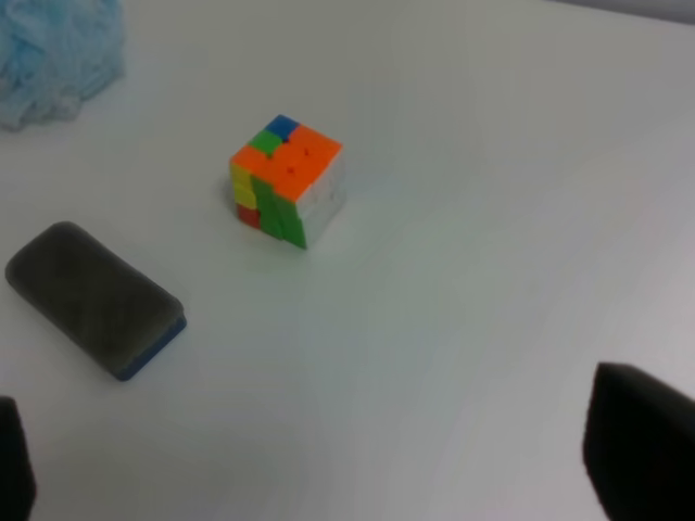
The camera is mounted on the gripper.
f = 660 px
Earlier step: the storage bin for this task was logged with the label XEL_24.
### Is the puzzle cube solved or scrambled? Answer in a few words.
Scrambled, not solved

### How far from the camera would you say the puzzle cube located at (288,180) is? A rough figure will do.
~42cm

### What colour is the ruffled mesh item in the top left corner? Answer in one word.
Blue

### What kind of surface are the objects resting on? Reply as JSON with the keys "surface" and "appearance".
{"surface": "tabletop", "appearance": "plain, smooth and whitish"}

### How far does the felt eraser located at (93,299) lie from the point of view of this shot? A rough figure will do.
~41cm

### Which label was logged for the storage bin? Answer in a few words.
XEL_24

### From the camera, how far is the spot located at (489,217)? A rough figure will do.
~47cm

